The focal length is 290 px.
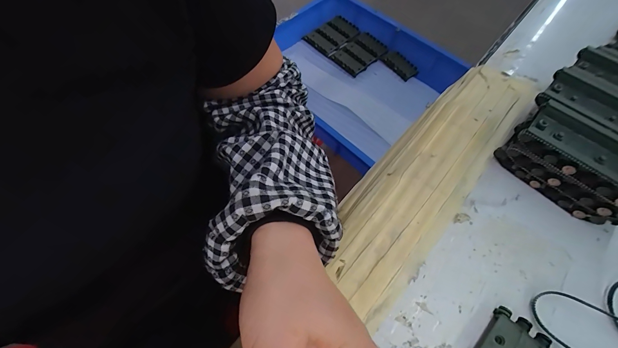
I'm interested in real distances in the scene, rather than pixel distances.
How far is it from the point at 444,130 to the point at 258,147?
0.175 metres

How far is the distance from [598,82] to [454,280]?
205 millimetres

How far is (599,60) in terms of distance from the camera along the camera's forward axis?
0.833 feet

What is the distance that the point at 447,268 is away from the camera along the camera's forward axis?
0.216 metres

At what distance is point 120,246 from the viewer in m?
0.277

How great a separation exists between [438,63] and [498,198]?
1.733 feet

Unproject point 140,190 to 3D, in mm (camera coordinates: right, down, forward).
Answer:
(-167, 16, 285)

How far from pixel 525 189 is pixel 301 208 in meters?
0.211

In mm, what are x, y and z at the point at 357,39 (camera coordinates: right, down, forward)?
(128, -352, 749)

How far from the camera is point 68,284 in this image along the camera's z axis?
25.1 centimetres

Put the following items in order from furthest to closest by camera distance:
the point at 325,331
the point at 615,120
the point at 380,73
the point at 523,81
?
1. the point at 380,73
2. the point at 523,81
3. the point at 615,120
4. the point at 325,331

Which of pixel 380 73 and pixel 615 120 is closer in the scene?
pixel 615 120

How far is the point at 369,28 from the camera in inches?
29.39

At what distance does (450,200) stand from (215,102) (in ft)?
0.740

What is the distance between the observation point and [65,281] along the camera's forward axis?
0.251 meters

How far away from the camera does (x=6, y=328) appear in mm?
221

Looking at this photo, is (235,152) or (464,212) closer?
(235,152)

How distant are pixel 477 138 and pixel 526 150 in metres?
0.044

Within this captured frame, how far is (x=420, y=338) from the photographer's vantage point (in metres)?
0.194

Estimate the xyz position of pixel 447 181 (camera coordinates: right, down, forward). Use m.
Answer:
(0.117, 0.006, 0.242)

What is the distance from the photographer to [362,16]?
73.6 centimetres

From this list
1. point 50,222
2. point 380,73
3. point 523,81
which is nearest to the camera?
point 50,222
